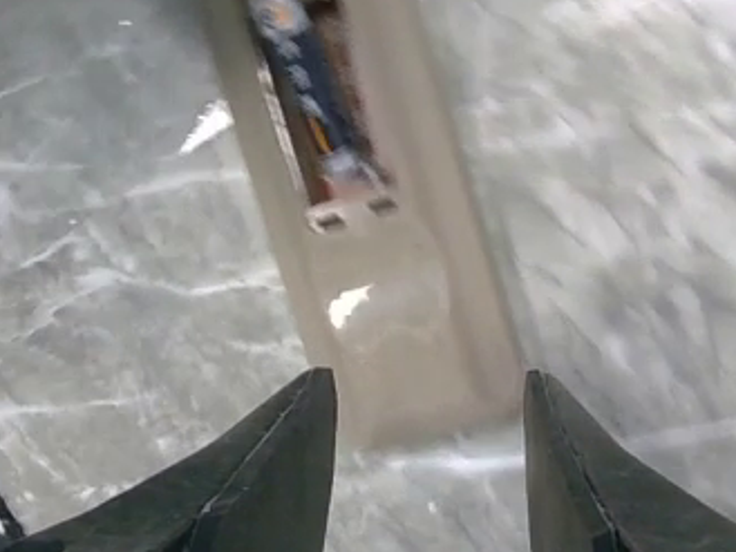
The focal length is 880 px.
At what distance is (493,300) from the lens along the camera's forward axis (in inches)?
7.91

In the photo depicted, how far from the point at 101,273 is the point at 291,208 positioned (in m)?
0.066

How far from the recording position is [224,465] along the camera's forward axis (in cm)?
10.3

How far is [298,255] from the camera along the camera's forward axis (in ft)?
0.677

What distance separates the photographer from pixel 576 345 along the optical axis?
0.702 feet

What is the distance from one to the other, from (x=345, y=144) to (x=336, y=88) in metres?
0.012

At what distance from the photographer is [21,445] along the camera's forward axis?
25.4cm

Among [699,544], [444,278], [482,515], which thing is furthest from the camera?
[482,515]

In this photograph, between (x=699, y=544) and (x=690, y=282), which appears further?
(x=690, y=282)

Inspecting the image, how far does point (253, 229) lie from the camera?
229 mm

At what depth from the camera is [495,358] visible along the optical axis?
0.201 metres

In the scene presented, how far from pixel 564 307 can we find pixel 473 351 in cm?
2.9

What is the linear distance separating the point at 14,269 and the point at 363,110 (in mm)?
112

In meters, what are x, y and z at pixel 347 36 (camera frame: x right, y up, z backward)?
(-0.004, 0.053, -0.196)

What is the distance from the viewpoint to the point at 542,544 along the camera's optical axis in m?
0.116

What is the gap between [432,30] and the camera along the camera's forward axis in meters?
0.212

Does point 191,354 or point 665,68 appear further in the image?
point 191,354

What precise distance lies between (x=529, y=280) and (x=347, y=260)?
0.046m

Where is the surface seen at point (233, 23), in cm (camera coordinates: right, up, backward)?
(-3.0, 5.7, -20.2)

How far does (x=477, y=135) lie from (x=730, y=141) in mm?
60

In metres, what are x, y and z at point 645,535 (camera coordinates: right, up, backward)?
(0.025, -0.024, -0.078)

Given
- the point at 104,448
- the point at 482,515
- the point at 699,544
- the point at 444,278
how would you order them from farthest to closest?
the point at 104,448
the point at 482,515
the point at 444,278
the point at 699,544
